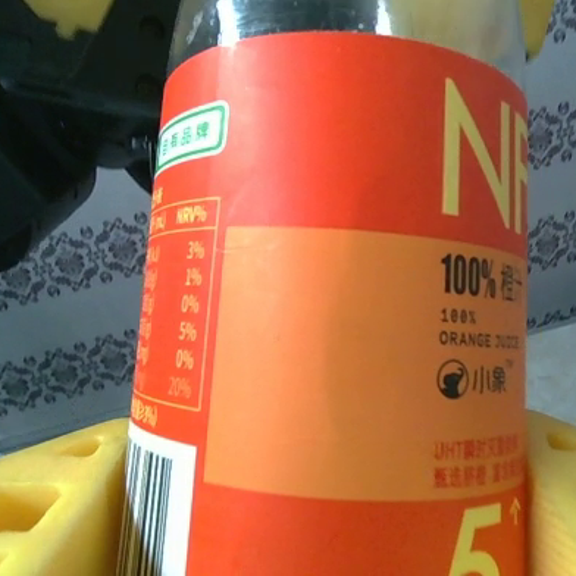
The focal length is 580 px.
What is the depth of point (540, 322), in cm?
74.0
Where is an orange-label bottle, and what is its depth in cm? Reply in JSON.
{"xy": [326, 425], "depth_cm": 6.0}
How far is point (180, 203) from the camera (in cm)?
7.3
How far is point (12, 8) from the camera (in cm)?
10.6
